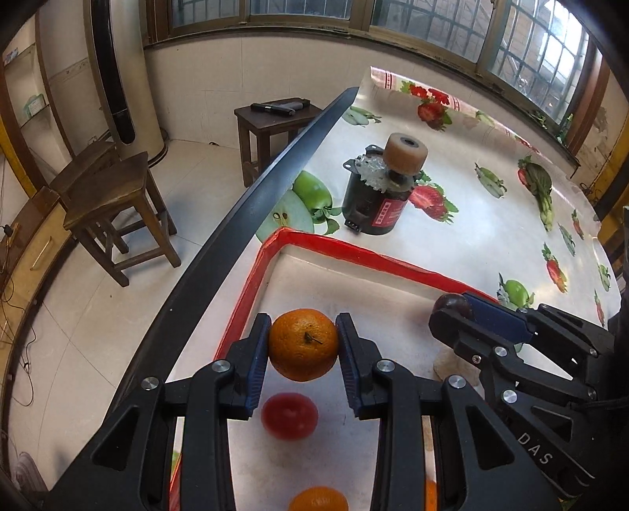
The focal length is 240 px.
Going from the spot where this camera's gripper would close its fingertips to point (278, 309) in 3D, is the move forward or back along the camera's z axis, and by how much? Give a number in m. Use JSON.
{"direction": "forward", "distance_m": 0.034}

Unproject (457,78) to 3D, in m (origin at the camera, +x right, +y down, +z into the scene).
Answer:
(0.712, -0.827, 0.710)

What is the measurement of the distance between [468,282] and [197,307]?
0.245 meters

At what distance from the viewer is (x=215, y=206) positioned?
1252 millimetres

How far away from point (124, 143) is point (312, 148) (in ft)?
5.331

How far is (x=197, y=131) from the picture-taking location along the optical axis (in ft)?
4.938

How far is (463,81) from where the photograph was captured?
706 mm

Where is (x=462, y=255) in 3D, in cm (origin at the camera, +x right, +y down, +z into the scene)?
(17.0, -0.3, 21.9)

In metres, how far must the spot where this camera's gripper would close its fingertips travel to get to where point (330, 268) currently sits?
0.062

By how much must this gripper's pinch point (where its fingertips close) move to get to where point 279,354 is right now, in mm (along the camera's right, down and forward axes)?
(-10, 7, -31)

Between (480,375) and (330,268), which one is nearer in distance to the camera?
(480,375)

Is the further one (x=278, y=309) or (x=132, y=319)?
(x=132, y=319)

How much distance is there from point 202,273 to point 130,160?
0.894 metres

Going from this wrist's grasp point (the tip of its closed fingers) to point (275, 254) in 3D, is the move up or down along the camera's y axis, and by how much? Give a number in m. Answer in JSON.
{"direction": "up", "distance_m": 0.037}

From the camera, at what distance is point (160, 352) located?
13.7 centimetres

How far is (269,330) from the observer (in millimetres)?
110

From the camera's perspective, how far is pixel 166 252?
0.905m

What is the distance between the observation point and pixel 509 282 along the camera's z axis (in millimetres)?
205

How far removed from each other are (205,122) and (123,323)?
4.520 feet

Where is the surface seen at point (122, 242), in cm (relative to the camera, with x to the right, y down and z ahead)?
(-90.7, -7.6, 97.7)

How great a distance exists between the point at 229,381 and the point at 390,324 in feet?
0.423

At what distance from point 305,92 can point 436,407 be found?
1.380m

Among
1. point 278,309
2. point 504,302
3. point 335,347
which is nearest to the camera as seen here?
point 335,347

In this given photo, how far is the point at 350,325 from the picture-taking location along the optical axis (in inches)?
4.20

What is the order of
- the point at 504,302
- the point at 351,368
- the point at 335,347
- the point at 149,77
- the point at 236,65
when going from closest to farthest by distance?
the point at 351,368
the point at 335,347
the point at 504,302
the point at 236,65
the point at 149,77

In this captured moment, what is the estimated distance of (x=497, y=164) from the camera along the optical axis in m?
0.353

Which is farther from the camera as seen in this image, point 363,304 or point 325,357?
point 363,304
